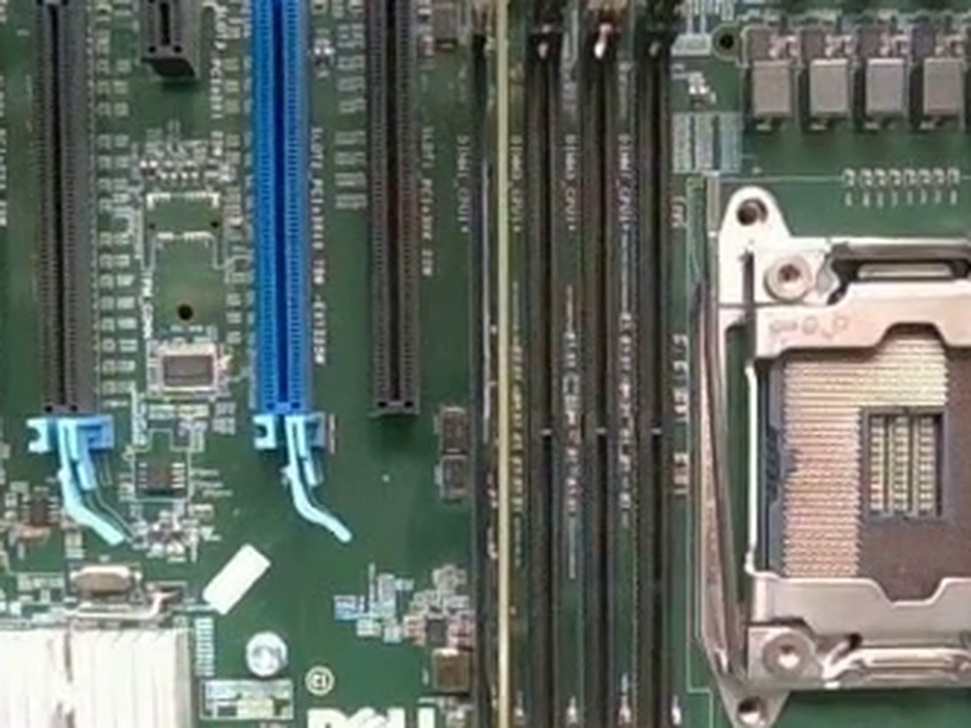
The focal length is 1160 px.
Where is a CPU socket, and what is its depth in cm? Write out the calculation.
Location: (902, 400)
Edges: (900, 243), (904, 686)
Span in the image = sqrt((904 - 900)^2 + (686 - 243)^2) = 443 px
Physical span ≈ 8.3 cm
Depth = focal length * physical span / span in the image = 1160 * 8.3 / 443 = 21.7 cm
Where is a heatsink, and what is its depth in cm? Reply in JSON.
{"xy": [66, 717], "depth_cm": 21.8}
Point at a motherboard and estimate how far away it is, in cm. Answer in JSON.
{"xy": [523, 330], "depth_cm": 21.8}
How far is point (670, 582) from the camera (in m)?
0.219
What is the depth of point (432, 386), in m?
0.221
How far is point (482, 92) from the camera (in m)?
0.216
